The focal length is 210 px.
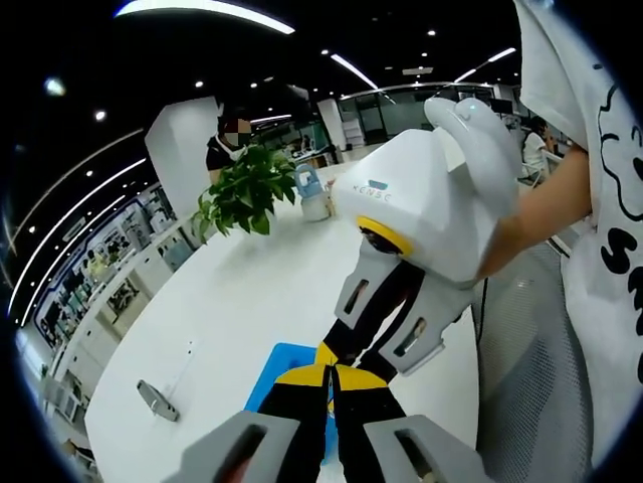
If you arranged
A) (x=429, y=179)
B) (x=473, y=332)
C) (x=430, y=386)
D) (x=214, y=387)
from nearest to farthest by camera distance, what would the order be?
(x=429, y=179)
(x=430, y=386)
(x=473, y=332)
(x=214, y=387)

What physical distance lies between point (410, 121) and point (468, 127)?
5647 mm

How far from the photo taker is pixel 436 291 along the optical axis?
106 mm

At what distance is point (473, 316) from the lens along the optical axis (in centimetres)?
29.1

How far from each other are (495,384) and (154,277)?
2624mm

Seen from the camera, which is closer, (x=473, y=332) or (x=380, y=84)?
(x=473, y=332)

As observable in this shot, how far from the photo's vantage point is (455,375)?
0.747 ft

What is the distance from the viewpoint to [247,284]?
55.7cm

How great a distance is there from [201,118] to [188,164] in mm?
699

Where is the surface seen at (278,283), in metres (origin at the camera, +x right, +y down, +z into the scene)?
(-0.136, 0.060, 0.519)

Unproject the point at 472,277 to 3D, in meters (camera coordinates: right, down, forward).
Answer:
(0.060, 0.008, 0.077)

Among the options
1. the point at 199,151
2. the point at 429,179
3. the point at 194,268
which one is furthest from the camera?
the point at 199,151

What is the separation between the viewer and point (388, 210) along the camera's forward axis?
68 mm

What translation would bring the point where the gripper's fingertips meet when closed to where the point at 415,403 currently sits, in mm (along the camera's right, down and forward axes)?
(105, 132, 103)

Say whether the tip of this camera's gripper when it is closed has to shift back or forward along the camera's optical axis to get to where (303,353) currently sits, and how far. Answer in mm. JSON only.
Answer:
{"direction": "forward", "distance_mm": 181}

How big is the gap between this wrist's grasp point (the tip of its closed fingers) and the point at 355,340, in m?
0.024

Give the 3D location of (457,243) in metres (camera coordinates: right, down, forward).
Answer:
(0.045, -0.006, 0.067)

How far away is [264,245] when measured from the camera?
0.722 metres

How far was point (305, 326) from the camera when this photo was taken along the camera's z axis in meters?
0.387

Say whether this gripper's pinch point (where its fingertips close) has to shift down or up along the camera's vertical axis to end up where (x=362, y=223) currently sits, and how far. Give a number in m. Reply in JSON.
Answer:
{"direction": "up", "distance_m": 0.072}

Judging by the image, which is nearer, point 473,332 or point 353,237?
point 473,332

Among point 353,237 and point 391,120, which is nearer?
point 353,237

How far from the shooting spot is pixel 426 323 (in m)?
0.108

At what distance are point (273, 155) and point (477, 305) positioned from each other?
2.202 ft

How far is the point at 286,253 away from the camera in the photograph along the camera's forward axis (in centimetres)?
62.7

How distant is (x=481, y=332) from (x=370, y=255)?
0.896 ft

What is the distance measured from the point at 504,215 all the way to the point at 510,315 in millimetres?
310
